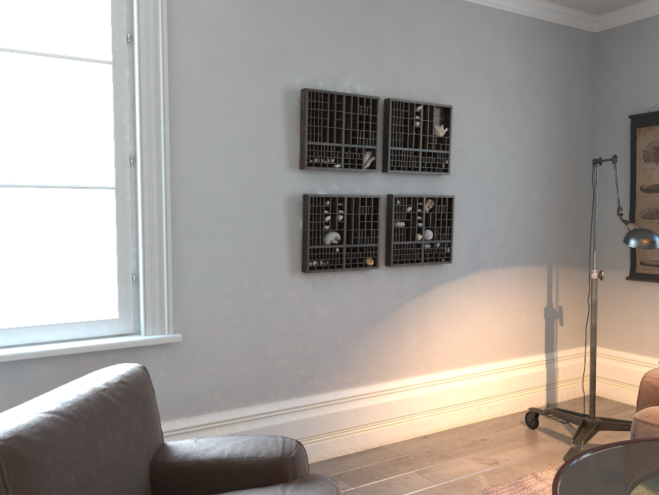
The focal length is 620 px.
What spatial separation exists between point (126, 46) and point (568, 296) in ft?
11.0

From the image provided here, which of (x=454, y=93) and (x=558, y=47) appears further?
(x=558, y=47)

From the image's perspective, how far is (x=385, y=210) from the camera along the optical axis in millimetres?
3549

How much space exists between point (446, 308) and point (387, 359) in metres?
0.52

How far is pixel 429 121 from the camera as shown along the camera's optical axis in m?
3.63

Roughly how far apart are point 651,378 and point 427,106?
1.87m

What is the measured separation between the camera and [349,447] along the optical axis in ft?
11.2

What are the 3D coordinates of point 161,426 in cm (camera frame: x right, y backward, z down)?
(-79, -290, 84)

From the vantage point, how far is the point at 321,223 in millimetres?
3272

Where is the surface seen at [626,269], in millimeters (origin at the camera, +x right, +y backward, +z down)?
(2091, -4315, 157)

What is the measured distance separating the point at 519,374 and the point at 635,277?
1.05 meters

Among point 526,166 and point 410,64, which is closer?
point 410,64

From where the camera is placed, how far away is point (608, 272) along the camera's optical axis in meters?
4.43

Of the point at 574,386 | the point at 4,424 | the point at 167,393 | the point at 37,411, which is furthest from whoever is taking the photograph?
the point at 574,386

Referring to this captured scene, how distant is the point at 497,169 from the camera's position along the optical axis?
4.00m

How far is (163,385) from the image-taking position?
2914 millimetres

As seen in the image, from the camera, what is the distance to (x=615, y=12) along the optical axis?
4.26 m

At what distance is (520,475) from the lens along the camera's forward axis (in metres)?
3.12

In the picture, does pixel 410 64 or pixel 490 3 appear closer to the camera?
pixel 410 64

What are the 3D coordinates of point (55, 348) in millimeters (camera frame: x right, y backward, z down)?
(-1155, -2607, 425)

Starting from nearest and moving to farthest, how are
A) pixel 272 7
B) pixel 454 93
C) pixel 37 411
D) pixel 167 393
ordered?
1. pixel 37 411
2. pixel 167 393
3. pixel 272 7
4. pixel 454 93

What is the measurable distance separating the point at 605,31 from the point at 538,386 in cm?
257

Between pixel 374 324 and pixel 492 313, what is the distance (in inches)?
37.1
